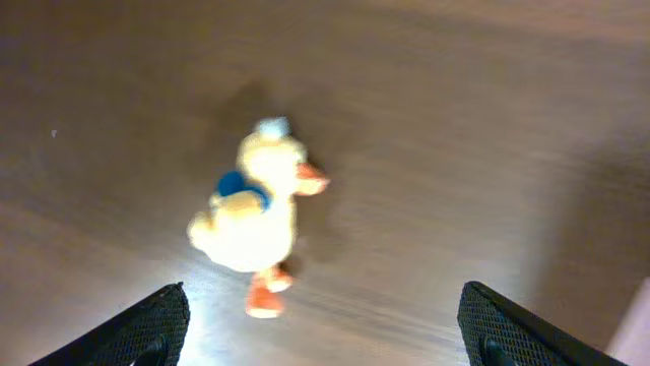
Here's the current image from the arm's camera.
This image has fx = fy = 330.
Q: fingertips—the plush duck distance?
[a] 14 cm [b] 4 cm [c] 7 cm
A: a
